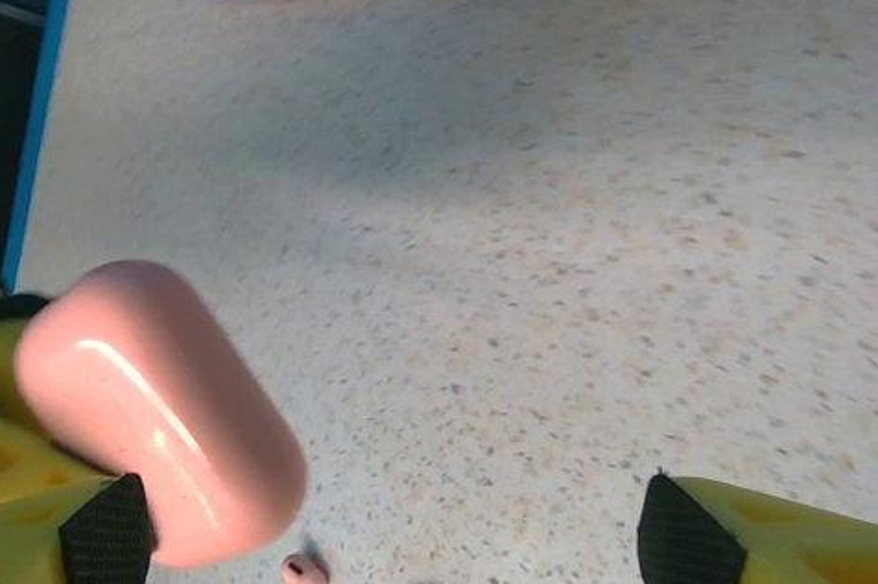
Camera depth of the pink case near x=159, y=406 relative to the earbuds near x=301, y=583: closer.
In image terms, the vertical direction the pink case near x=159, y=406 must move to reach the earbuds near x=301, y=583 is down.
